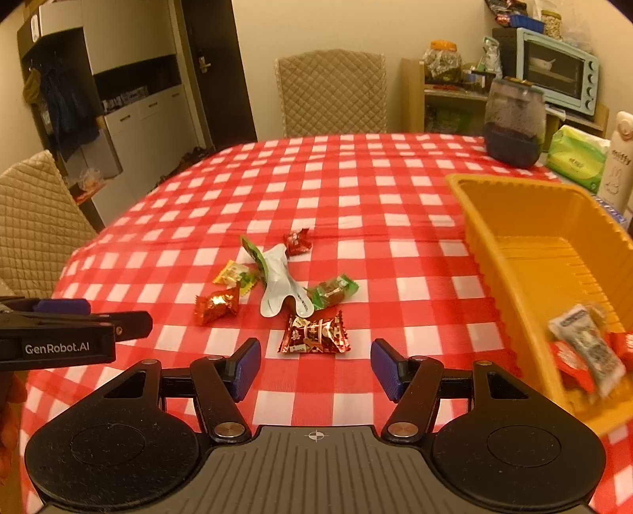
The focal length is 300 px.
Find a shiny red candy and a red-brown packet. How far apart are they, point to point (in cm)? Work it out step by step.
Shiny red candy: at (217, 303), depth ≈ 24.9 cm
Red-brown packet: at (313, 332), depth ≈ 21.9 cm
Offset in the image plane ≈ 8.7 cm
Depth offset = 24.9 - 21.9 = 3.0 cm
Straight-line distance = √(offset in the image plane² + depth offset²) = √(8.7² + 3.0²) = 9.2 cm
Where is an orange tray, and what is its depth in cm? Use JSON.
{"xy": [514, 253], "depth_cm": 27.1}
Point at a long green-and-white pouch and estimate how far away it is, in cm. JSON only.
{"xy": [277, 279], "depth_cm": 25.0}
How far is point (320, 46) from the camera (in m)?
1.031
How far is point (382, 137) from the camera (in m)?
0.562
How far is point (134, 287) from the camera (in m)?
0.304
